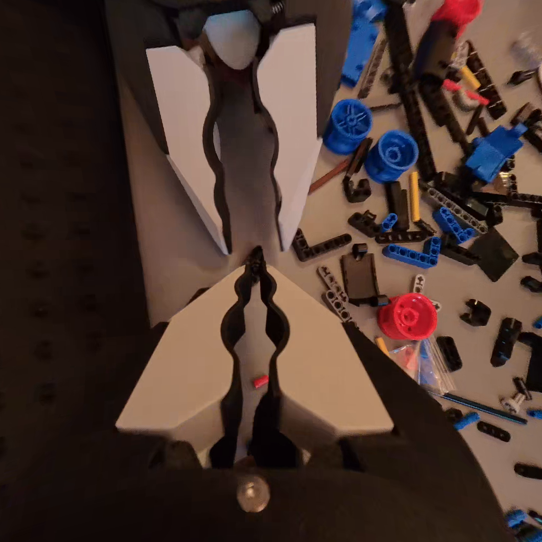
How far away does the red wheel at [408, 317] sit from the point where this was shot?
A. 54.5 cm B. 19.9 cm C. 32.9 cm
B
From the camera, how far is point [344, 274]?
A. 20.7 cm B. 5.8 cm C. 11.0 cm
A
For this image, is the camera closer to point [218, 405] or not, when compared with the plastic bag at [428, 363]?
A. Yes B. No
A
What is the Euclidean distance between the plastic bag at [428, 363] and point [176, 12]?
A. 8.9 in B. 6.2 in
A
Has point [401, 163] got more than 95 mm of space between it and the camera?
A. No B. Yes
B
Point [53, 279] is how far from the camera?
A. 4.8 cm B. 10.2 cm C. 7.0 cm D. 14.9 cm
D
